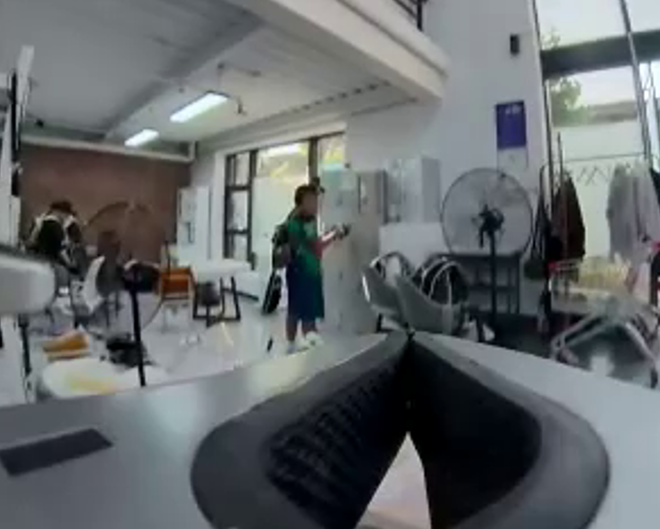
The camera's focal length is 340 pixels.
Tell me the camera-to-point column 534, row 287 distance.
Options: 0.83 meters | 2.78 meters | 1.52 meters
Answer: 2.78 meters
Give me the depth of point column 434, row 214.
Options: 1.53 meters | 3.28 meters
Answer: 3.28 meters
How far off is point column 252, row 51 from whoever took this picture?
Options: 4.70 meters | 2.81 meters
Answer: 2.81 meters
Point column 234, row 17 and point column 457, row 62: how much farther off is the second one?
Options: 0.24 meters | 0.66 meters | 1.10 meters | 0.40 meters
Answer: 0.66 meters
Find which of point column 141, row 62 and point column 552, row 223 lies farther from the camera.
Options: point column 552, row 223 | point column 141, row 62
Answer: point column 141, row 62
